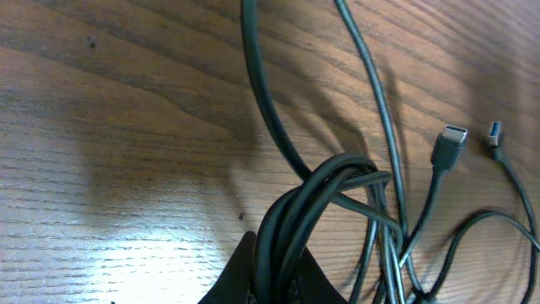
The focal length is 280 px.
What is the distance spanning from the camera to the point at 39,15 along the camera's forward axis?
3.42 inches

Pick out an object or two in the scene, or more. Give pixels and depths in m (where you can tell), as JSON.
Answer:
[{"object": "smaller plug", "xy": [495, 132], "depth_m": 0.188}, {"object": "silver USB plug", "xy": [453, 138]}, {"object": "black cables", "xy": [290, 210]}]

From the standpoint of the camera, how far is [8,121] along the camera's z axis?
0.088 m

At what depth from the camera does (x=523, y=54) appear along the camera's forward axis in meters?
0.201

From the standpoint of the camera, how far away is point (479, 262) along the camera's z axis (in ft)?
0.723

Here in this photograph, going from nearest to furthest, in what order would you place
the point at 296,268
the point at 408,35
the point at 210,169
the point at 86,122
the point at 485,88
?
1. the point at 296,268
2. the point at 86,122
3. the point at 210,169
4. the point at 408,35
5. the point at 485,88

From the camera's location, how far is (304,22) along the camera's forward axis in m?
0.125

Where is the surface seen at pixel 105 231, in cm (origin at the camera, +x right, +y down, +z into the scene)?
(-6.4, 3.1, 10.4)

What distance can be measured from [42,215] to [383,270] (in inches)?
6.87

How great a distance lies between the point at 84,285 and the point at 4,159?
2.11 inches

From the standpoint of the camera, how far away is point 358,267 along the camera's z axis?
0.535ft

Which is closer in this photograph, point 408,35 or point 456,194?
point 408,35

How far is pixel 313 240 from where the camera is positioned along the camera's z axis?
14.6cm

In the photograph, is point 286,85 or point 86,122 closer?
point 86,122

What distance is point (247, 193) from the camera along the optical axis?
0.126m

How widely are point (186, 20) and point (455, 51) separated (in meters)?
0.162

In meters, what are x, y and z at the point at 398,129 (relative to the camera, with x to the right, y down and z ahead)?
(0.074, -0.013, 0.160)
